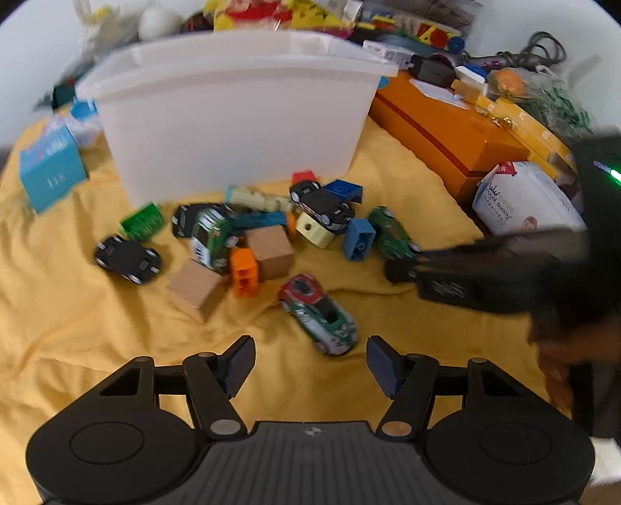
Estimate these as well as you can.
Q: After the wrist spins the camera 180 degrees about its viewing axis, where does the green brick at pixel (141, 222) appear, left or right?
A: Right
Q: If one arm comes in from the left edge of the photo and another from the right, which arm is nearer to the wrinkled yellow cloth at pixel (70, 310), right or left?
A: Left
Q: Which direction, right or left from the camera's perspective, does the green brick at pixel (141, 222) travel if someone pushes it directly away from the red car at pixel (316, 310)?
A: Left
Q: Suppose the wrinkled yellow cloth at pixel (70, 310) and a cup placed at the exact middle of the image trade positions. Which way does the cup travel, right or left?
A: Left
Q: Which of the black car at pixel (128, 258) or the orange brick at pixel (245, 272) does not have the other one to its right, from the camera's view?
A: The orange brick
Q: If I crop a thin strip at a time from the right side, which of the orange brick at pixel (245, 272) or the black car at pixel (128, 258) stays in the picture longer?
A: The black car
